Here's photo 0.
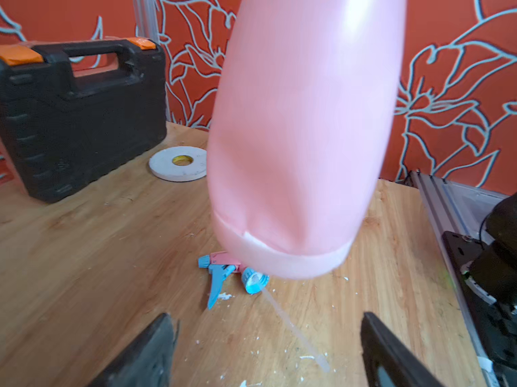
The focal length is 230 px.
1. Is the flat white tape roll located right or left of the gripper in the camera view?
left
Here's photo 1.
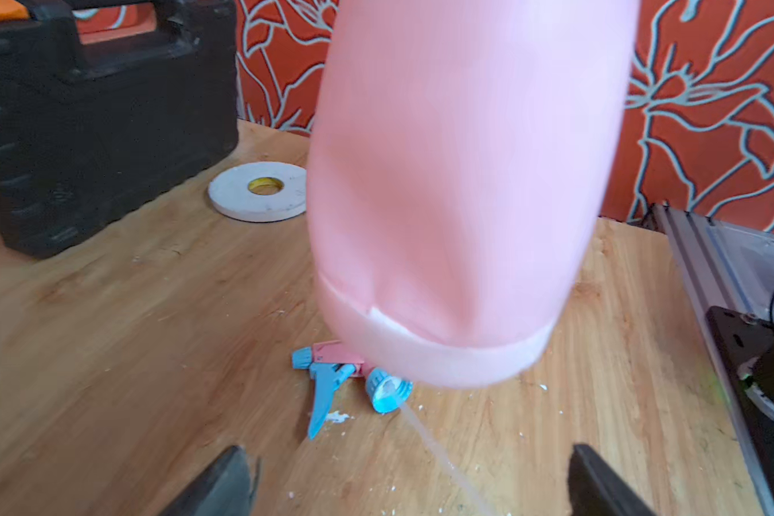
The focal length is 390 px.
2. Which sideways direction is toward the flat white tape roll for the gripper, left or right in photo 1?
left
